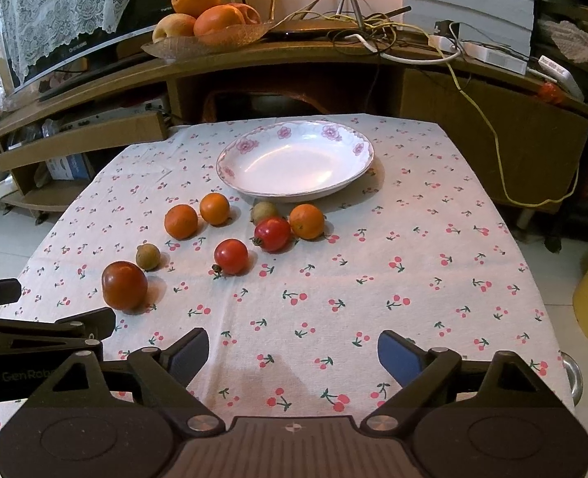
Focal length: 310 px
Prompt: How far from the camera would you say the point at (220,224) is?
A. 61.5 centimeters
B. 31.5 centimeters
Response: B.

Prompt: How far from the camera would you say the point at (304,342) is?
A. 13.1 centimeters
B. 20.8 centimeters
Response: B.

Prompt: How far from the camera would you say the point at (418,141) is?
A. 22.5 centimeters
B. 41.9 centimeters
Response: B.

Prompt: How far from the camera would you say the point at (160,141) is?
A. 50.0 centimeters
B. 92.9 centimeters
Response: A.

Prompt: How far from the camera would you say the point at (128,34) is?
A. 56.0 centimeters
B. 90.7 centimeters
C. 34.6 centimeters
Response: A.

Prompt: How far from the camera would you say the point at (280,110) is?
A. 36.2 centimeters
B. 56.5 centimeters
C. 23.2 centimeters
D. 88.2 centimeters
Response: B.

Prompt: Find the depth of the point at (113,367).
A. 7.2 centimeters
B. 10.7 centimeters
Response: A.

Prompt: Not the pixel distance, the real one: how far is the point at (418,141) from the point at (160,141)?
A. 27.1 centimeters
B. 43.8 centimeters
C. 16.7 centimeters
D. 10.3 centimeters
Response: B.

